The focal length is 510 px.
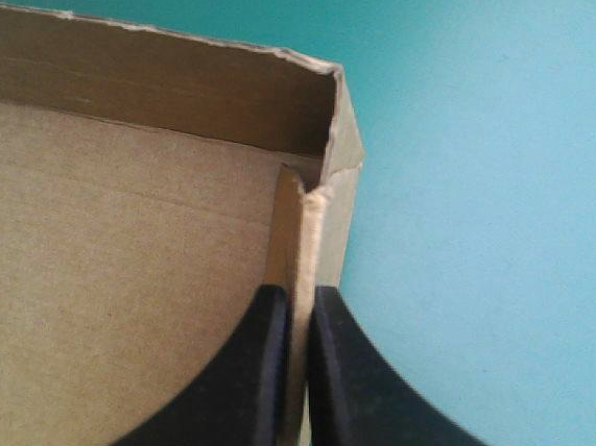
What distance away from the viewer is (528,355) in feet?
0.784

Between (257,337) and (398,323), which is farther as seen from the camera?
(398,323)

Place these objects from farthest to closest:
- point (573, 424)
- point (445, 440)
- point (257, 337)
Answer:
point (573, 424), point (257, 337), point (445, 440)

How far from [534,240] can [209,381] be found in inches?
8.35

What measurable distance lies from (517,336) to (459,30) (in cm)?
16.1

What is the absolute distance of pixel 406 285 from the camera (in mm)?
249

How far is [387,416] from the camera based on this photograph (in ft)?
0.240

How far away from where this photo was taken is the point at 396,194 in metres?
0.259

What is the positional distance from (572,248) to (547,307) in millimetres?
31

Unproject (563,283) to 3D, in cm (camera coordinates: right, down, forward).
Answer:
(12.3, 2.8, 24.5)

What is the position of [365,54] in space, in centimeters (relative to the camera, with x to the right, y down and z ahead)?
(3.7, -9.2, 27.7)

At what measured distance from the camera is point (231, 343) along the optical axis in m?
0.093

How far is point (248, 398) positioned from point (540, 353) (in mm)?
202

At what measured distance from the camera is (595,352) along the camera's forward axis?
23.8 cm

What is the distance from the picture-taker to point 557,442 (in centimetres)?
23.0

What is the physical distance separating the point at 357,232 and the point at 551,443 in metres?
0.122

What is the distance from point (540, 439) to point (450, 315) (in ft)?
0.202

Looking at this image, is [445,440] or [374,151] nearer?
[445,440]

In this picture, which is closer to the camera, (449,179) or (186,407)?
(186,407)

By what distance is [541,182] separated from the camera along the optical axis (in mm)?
257

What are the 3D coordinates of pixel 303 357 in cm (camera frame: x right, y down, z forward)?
(0.1, 2.7, 10.7)

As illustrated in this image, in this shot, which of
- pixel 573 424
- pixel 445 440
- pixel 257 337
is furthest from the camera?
pixel 573 424

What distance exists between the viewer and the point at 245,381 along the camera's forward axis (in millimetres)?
81
